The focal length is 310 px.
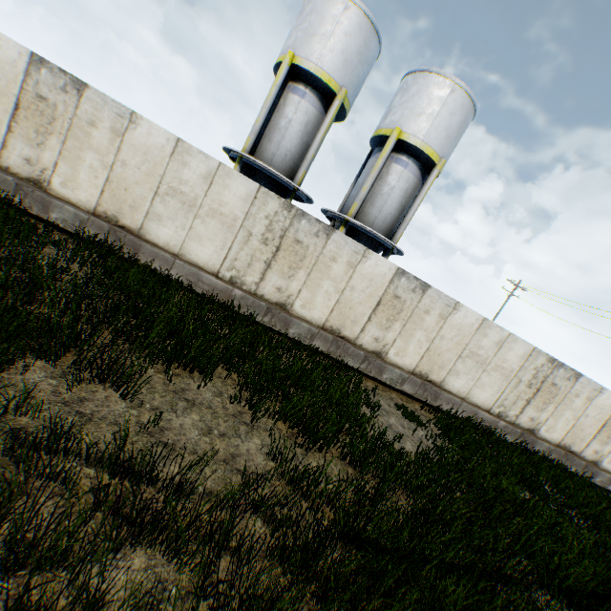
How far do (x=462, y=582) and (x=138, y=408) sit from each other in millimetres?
4682

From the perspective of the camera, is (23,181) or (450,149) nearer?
(23,181)

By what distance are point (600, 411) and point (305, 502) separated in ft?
47.1

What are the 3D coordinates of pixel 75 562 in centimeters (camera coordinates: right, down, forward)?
(-176, 197, 234)

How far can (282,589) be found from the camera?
2643 millimetres

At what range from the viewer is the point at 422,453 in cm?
687

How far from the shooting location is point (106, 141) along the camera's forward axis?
8.03 metres

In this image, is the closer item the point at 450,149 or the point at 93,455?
the point at 93,455

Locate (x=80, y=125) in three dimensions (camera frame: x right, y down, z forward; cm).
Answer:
(-580, -464, 788)

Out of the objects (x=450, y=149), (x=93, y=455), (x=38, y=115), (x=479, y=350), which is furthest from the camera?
(x=450, y=149)

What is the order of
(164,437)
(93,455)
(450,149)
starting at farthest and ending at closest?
(450,149) → (164,437) → (93,455)

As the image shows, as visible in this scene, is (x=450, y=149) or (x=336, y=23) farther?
(x=450, y=149)

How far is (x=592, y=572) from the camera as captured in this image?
18.4ft

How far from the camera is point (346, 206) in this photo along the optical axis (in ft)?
53.4

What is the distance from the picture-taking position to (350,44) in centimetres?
1310

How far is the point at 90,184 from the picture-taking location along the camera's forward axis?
823 cm

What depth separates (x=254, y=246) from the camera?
9.10m

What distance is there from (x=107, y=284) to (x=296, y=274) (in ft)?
16.2

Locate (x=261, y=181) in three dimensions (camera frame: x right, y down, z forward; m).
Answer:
(-2.11, -5.88, 14.54)

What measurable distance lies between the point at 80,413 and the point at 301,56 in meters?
15.5

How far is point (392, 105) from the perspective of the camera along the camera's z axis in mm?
15117

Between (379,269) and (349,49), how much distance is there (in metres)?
10.5

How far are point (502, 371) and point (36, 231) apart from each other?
48.6 feet
